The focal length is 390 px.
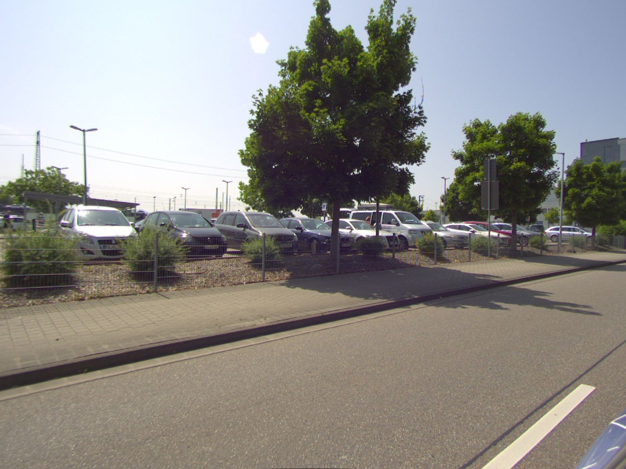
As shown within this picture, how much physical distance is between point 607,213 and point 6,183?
52.2 meters

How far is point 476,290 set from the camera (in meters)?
9.47

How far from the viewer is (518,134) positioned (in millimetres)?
19055

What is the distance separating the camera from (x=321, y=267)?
11.1 meters

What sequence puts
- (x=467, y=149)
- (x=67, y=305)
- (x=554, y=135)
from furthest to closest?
1. (x=467, y=149)
2. (x=554, y=135)
3. (x=67, y=305)

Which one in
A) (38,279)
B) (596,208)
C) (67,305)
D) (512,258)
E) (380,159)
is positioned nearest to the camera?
(67,305)

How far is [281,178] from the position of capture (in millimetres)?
10478

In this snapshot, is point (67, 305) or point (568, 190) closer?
point (67, 305)

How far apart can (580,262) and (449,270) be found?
26.7 ft

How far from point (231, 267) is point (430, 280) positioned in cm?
518

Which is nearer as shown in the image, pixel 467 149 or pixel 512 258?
pixel 512 258

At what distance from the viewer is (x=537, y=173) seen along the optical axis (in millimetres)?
18687

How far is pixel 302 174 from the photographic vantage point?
11136 millimetres

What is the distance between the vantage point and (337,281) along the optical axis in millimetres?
9483

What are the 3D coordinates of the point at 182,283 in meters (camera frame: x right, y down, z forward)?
(-2.78, 1.00, 8.26)

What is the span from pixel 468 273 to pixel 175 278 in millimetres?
8358

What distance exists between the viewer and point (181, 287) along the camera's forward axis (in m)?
8.01

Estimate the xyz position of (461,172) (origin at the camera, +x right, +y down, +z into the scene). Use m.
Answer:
(7.90, -3.14, 20.59)

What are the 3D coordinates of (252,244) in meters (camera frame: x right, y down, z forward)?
(-1.69, 0.26, 10.79)

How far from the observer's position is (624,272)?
14015mm

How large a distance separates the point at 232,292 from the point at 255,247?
2.95 meters

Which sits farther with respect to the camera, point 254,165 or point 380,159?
point 380,159

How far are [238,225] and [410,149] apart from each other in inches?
249
